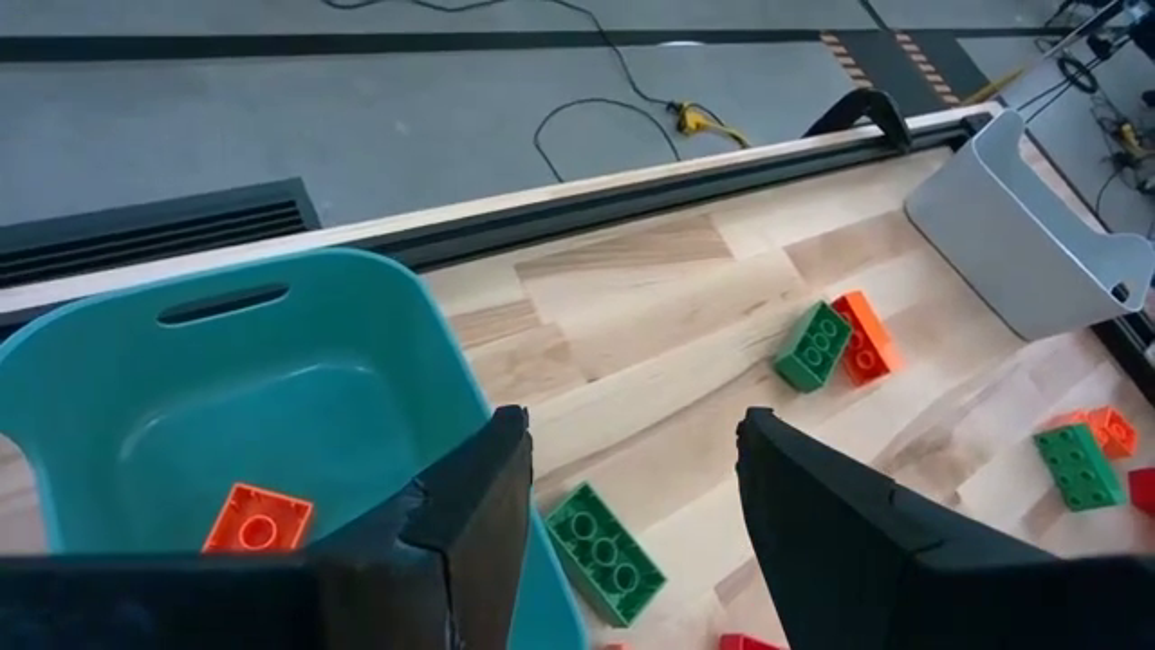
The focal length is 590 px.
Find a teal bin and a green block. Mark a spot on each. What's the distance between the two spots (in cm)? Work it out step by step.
Teal bin: at (215, 398), depth ≈ 26.5 cm
Green block: at (605, 553), depth ≈ 29.0 cm
Difference across the image ≈ 19.6 cm
Depth difference = 29.0 - 26.5 = 2.5 cm
Total distance = sqrt(difference across the image^2 + depth difference^2) = sqrt(19.6^2 + 2.5^2) = 19.8 cm
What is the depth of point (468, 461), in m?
0.081
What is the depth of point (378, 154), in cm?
138.2
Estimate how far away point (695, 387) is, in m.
0.377
